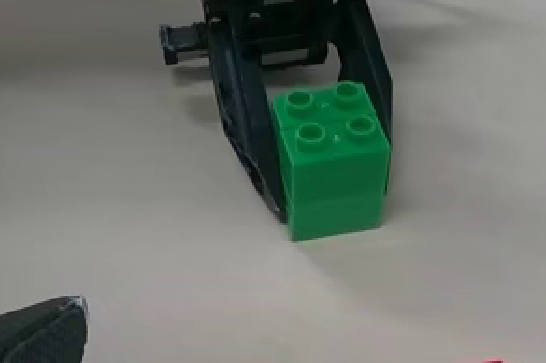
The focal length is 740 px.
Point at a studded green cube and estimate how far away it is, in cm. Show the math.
Pixel: (333, 145)
Endpoints: (325, 89), (346, 231)
Span in the image = √((346 − 325)² + (231 − 89)²) = 144 px
Actual span ≈ 4.7 cm
Distance from the camera = focal length × actual span ÷ span in the image = 740 × 4.7 ÷ 144 = 24.2 cm
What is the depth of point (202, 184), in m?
0.260
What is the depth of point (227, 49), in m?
0.259
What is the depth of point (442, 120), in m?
0.282
